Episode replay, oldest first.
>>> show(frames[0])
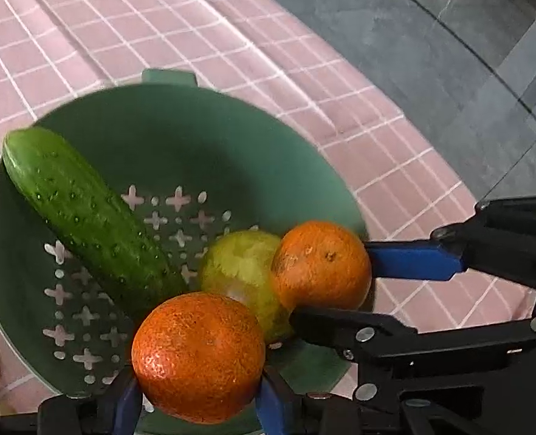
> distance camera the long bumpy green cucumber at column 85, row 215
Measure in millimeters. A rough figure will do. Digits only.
196
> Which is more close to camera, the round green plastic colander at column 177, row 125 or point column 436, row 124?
round green plastic colander at column 177, row 125
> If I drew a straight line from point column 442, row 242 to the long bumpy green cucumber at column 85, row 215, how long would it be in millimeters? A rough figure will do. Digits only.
159
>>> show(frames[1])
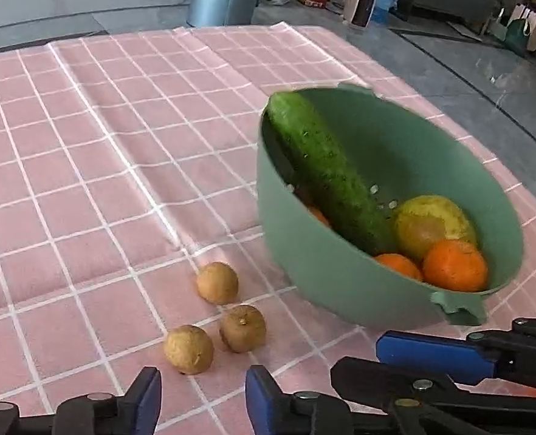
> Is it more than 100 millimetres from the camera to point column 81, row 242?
Yes
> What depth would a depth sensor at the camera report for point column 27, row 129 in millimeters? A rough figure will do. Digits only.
342
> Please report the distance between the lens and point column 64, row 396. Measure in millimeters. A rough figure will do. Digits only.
202
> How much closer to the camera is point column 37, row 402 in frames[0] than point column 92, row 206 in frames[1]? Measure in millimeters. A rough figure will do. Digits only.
96
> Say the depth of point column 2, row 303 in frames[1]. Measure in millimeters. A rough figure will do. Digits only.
227
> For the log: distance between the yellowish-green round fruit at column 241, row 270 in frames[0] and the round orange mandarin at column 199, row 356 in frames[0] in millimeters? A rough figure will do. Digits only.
110
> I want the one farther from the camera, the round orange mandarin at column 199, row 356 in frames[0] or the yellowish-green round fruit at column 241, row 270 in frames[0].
yellowish-green round fruit
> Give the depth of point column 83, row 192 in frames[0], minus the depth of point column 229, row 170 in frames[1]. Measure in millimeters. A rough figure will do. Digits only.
-172
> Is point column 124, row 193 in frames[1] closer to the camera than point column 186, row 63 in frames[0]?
Yes
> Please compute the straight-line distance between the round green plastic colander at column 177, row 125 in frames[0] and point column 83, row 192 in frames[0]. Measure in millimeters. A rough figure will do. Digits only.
94
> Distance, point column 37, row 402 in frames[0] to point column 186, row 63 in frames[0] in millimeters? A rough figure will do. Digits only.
313
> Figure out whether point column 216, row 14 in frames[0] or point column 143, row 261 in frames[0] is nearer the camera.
point column 143, row 261 in frames[0]
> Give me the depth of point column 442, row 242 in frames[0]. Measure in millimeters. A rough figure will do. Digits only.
185
